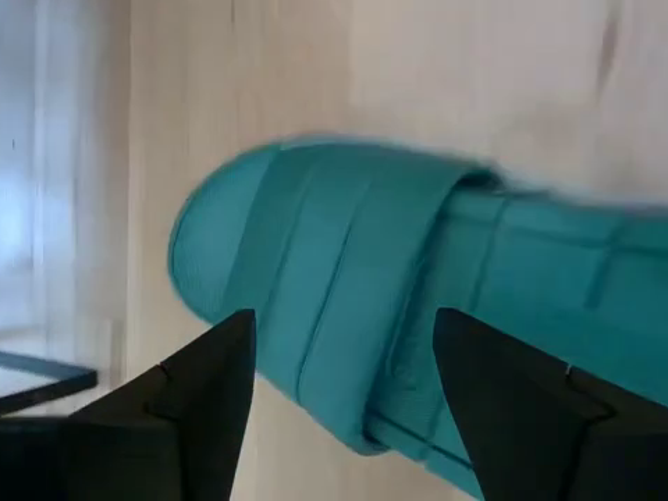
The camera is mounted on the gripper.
Relative to the camera, the spot at pixel 338,219 sits at a depth of 15.1cm.
Relative to the camera, the spot at pixel 150,84 is deeper than the spot at pixel 569,347 by 13.4cm.
The spot at pixel 152,100 has a depth from the camera of 25.4cm.
The front-to-back separation from the spot at pixel 466,221 back to the spot at pixel 562,156 is 4.6cm.
From where the picture was taken, the spot at pixel 196,397 is about 6.5cm away.
The distance from the spot at pixel 338,219 to the spot at pixel 466,221 is 4.1cm.
